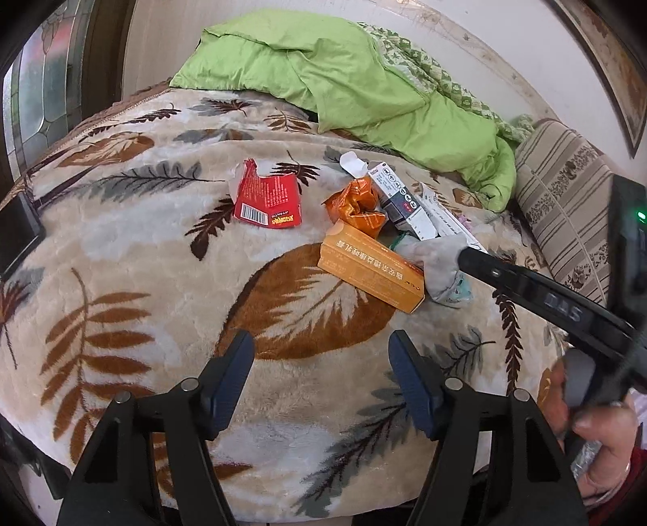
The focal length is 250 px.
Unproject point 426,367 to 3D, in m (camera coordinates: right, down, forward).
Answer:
(0.038, 0.036, 0.081)

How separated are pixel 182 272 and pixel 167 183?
132 millimetres

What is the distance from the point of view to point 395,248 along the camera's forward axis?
0.268 m

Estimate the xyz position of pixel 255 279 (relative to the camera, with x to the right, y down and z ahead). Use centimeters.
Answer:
(-5.3, 0.8, 19.3)

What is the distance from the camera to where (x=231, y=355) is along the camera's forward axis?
87 mm

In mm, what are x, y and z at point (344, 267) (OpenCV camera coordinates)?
(20, -2, 220)

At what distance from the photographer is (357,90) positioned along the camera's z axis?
0.467 m

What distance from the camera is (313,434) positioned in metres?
0.134

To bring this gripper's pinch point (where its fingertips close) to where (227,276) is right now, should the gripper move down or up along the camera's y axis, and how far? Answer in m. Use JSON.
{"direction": "up", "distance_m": 0.029}

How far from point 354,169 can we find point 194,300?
23.0cm

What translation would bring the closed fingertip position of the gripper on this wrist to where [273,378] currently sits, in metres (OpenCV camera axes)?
(-0.031, 0.035, 0.017)

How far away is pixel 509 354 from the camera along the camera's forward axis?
0.234m

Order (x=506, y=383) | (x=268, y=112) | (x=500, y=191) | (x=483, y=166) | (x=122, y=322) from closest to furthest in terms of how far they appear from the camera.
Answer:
1. (x=122, y=322)
2. (x=506, y=383)
3. (x=268, y=112)
4. (x=500, y=191)
5. (x=483, y=166)

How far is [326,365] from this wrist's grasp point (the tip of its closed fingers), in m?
0.048

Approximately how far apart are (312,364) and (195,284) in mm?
104

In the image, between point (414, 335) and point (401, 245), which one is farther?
point (401, 245)

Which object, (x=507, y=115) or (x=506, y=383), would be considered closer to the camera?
(x=506, y=383)

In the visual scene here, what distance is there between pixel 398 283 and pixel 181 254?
0.186m

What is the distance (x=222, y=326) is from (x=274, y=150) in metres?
0.287

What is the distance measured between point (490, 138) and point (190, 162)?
0.830 metres

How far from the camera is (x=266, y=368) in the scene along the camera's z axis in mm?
150

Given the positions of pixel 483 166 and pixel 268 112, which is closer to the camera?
pixel 268 112

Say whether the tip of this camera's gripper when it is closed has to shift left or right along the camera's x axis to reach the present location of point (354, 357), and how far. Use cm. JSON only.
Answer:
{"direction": "right", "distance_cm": 2.4}

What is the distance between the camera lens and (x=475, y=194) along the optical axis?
64.4 cm

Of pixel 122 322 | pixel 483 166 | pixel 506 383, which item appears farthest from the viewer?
pixel 483 166

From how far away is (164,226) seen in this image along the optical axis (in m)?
0.191

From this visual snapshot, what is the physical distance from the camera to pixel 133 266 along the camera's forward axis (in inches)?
6.09
